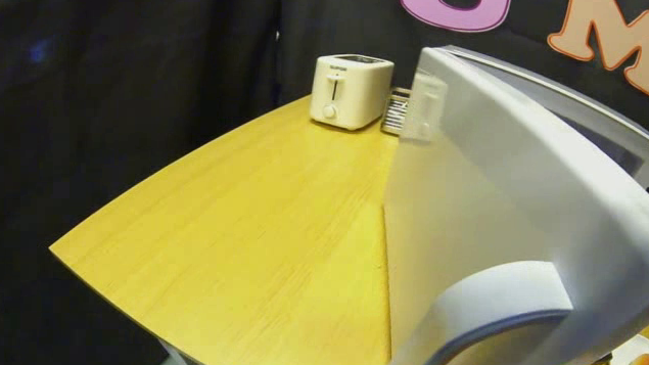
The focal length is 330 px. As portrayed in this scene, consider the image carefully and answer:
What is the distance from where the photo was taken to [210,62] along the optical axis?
71.9cm

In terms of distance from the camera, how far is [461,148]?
0.191m

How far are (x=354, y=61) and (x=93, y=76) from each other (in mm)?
498

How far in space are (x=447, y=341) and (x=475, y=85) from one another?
0.539 ft

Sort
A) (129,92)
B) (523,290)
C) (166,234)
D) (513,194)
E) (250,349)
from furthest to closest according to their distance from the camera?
(129,92), (166,234), (250,349), (513,194), (523,290)

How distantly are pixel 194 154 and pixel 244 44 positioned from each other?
1.548 feet

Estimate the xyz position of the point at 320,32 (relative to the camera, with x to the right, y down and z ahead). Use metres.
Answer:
(-0.013, -0.502, 0.861)

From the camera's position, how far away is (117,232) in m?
0.344

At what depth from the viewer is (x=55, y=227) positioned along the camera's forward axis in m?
0.441

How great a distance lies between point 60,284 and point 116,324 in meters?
0.236

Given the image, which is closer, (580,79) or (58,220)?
(58,220)

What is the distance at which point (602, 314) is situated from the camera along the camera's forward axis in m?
0.059

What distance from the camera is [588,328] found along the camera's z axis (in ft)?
0.204

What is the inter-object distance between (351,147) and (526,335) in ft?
1.841

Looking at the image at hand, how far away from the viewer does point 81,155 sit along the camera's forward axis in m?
0.471

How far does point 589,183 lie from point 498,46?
2.587ft

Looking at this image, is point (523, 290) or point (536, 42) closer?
point (523, 290)

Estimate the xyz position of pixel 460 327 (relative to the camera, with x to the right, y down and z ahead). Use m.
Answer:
(0.042, 0.049, 0.085)

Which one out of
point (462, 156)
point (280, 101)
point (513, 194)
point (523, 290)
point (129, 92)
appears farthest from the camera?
point (280, 101)

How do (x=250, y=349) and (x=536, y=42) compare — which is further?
(x=536, y=42)

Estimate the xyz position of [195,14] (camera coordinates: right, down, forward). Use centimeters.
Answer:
(-27.6, -43.8, 59.7)

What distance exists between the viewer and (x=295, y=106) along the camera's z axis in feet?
2.700

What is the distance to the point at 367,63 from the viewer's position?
636 millimetres
